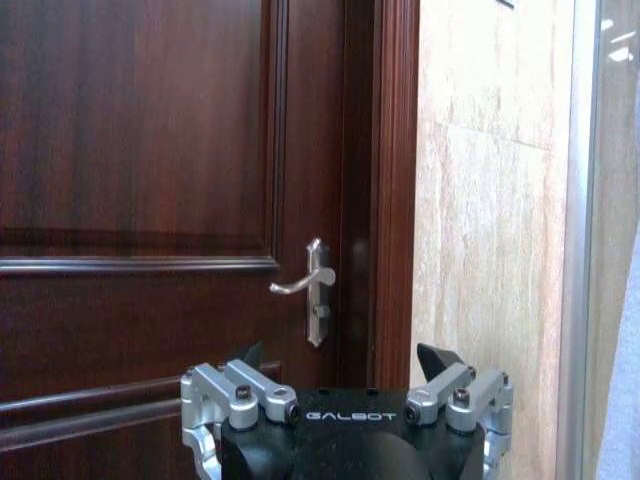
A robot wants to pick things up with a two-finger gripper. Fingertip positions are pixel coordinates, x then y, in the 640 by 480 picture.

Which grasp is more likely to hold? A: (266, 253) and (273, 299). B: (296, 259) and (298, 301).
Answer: B

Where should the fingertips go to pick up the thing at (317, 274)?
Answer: [[294, 303], [305, 253]]

